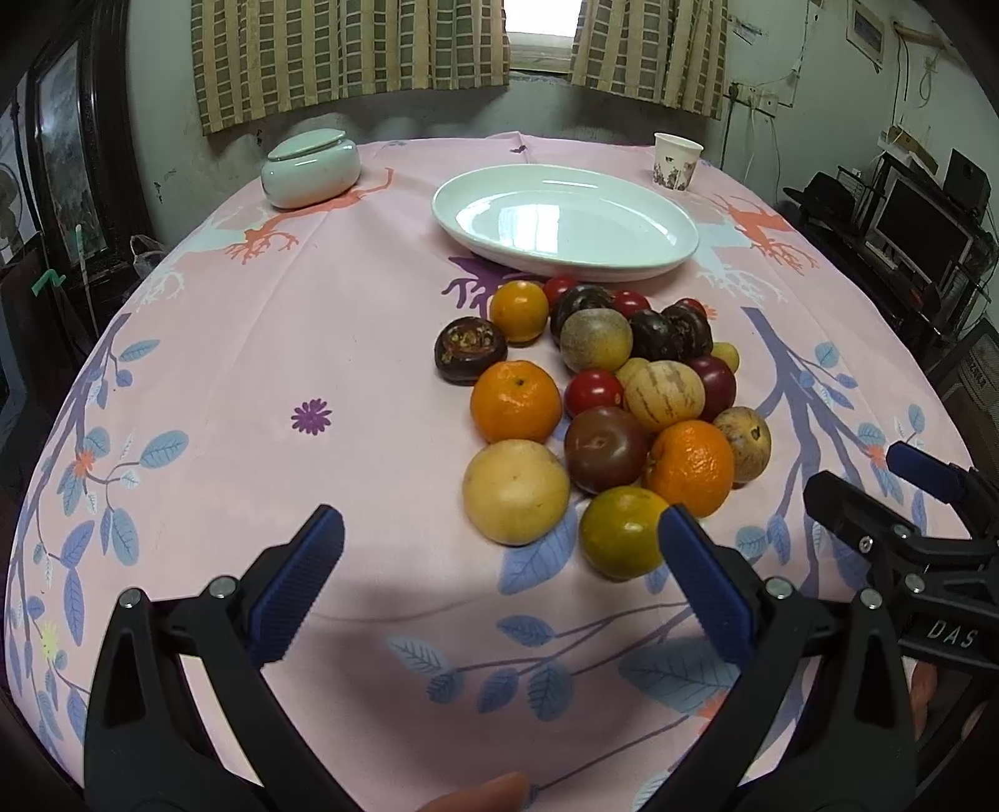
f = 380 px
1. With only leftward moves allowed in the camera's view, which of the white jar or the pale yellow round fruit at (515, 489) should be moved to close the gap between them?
the pale yellow round fruit
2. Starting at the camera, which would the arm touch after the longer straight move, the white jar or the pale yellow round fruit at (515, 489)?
the white jar
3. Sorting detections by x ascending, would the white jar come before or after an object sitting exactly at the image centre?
before
